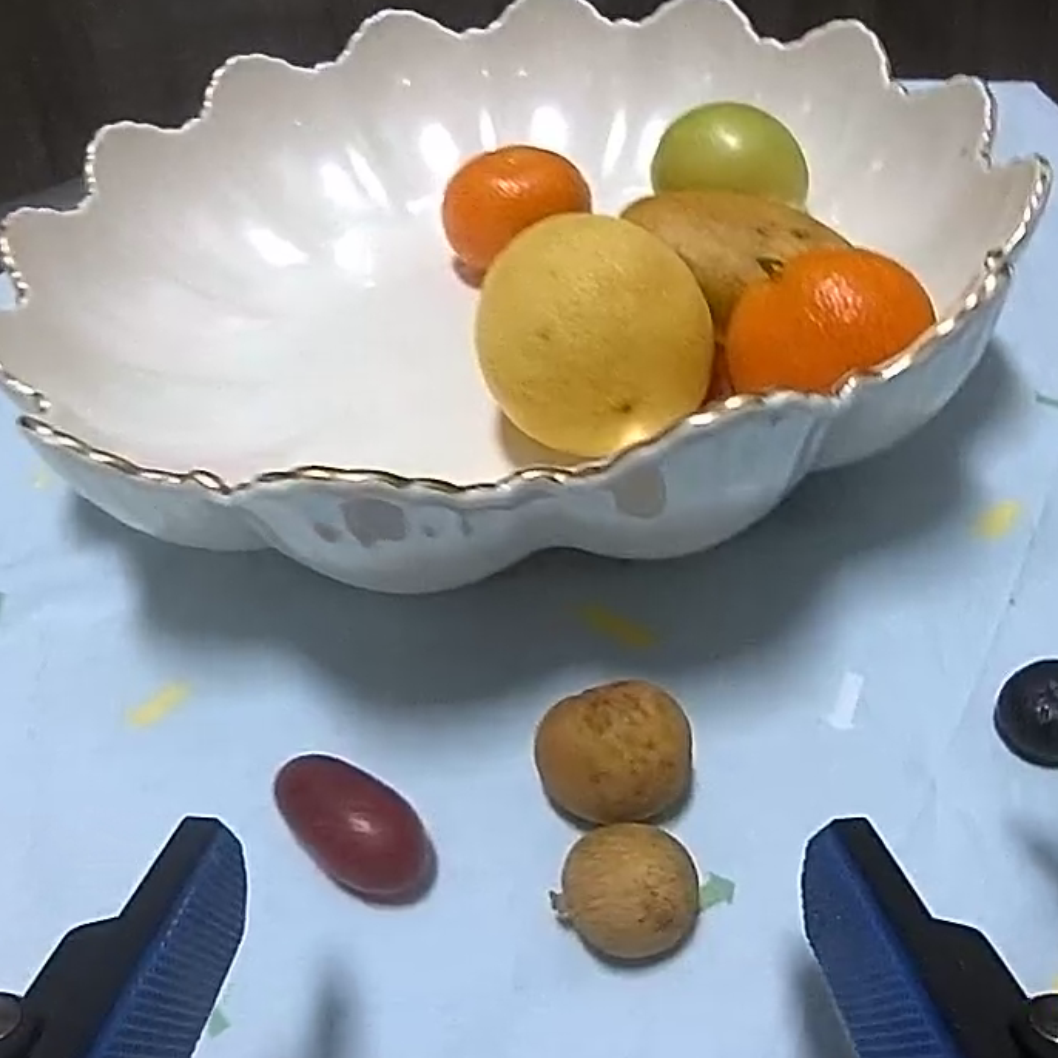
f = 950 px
### Look at the bowl at (238, 346): is the green fruit at (727, 144) to its left or its right in the photo?
A) left
B) right
B

### What should the robot do to move the small round tan fruit at (623, 896) to where the bowl at (238, 346) is? Give the distances along the camera's left/right, up/down and forward/back.
A) right 10.3 cm / up 12.2 cm / forward 13.5 cm
B) left 10.3 cm / down 12.2 cm / forward 13.5 cm
C) left 10.3 cm / up 12.2 cm / forward 13.5 cm
D) right 10.3 cm / down 12.2 cm / forward 13.5 cm
C

### Is the small round tan fruit at (623, 896) narrow enough to fit between fingers with a 4 cm opening?
A) No
B) Yes
B

### Is the small round tan fruit at (623, 896) farther from or closer to the camera than the green fruit at (727, 144)? State which.
A) farther
B) closer
B

